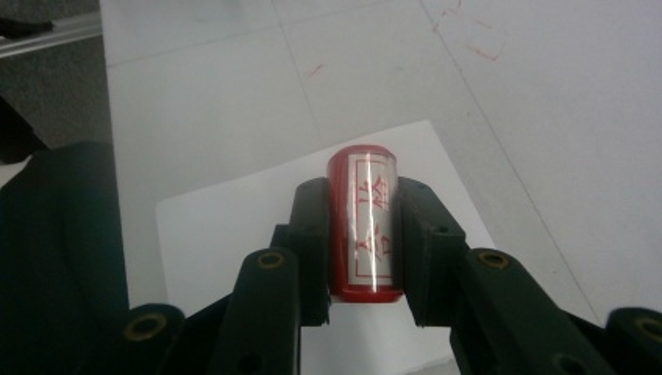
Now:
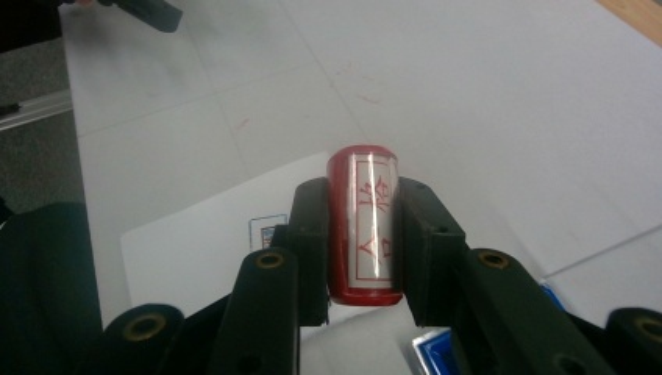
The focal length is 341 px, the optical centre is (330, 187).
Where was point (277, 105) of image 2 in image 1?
[361, 49]
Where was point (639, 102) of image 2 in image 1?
out of view
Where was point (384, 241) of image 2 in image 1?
moved
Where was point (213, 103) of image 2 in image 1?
[277, 39]
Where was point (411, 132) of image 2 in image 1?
[540, 104]
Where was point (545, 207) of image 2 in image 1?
out of view
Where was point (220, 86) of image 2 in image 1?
[288, 16]
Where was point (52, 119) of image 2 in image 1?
[86, 42]
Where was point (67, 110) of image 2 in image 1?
[101, 34]
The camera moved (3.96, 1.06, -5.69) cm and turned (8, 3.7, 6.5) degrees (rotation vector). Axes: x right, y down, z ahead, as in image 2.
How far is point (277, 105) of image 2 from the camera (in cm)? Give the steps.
Same point in image 1: (361, 49)
Lens distortion: small
Corrected for the turn = (361, 49) rotated by (-8, -3.7, -6.5) degrees = (326, 101)
Shift in x = 326 - 277 = 49 px
Pixels from centre = 326 - 330 = -4 px
Depth = (focal length × move right - pixels from centre × move ahead) / shift = (341 × 3.96 - (-4) × (-5.69)) / 49 = (1350.36 - 22.76) / 49 = 1327.6 / 49 = 27.1 cm
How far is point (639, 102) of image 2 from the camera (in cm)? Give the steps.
Same point in image 1: out of view, so can't triangulate
Depth ≈ 28.3 cm
